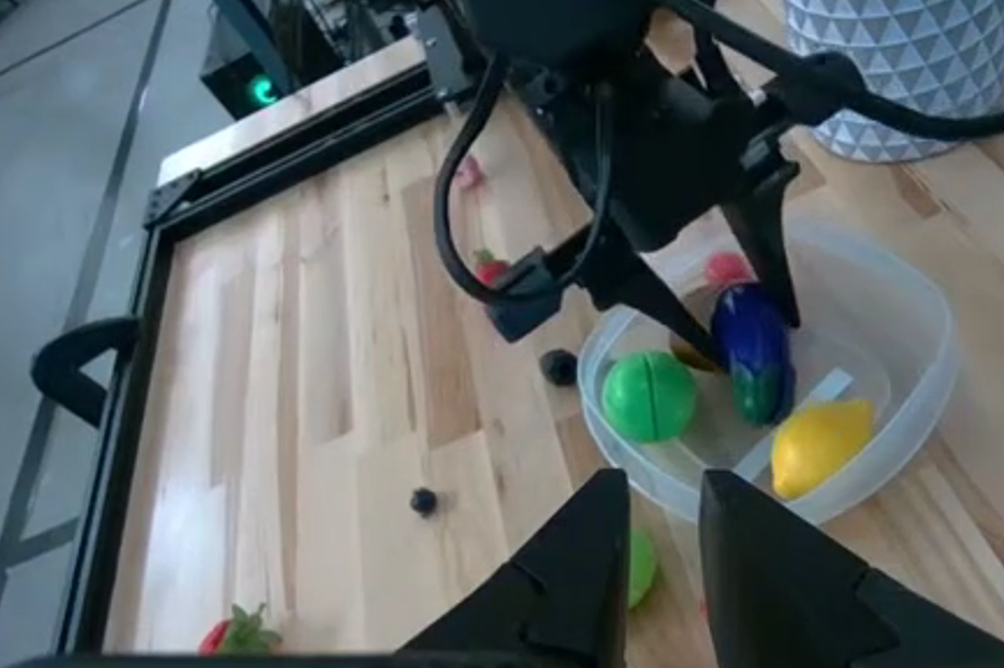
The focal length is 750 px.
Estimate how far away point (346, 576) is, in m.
0.43
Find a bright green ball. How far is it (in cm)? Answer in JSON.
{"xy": [650, 395], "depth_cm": 37.4}
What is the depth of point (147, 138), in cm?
306.9
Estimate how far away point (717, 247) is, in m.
0.47
